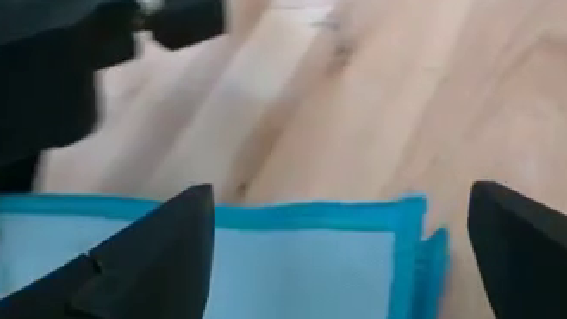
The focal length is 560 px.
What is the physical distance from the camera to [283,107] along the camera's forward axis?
19.8cm

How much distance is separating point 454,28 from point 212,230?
0.118 m

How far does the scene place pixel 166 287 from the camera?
3.08 inches

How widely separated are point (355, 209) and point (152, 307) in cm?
8.7

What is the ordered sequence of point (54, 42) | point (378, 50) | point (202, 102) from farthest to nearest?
point (202, 102), point (378, 50), point (54, 42)

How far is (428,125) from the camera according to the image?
160 millimetres

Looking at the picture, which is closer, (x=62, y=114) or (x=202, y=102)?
(x=62, y=114)

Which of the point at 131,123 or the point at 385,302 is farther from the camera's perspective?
the point at 131,123

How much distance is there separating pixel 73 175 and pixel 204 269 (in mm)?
163

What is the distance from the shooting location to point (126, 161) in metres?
0.226

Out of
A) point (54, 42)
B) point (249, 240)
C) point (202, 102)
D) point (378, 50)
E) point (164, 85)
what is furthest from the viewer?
point (164, 85)

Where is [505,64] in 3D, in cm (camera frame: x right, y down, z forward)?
(6.4, -2.8, 15.9)

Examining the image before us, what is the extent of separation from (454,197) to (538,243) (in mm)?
60

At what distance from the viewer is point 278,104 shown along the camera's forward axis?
201mm

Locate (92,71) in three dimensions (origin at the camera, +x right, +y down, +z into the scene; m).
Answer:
(-0.040, -0.018, 0.114)

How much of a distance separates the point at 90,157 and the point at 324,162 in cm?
11.9

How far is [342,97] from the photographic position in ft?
0.610

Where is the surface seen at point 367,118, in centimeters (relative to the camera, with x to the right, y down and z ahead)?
(2.6, -1.3, 17.4)

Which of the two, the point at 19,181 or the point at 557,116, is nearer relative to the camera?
the point at 557,116

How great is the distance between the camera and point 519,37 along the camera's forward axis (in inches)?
6.40

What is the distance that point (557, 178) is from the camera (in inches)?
5.15

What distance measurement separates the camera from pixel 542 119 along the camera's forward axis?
142 millimetres

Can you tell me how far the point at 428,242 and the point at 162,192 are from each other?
10.2cm
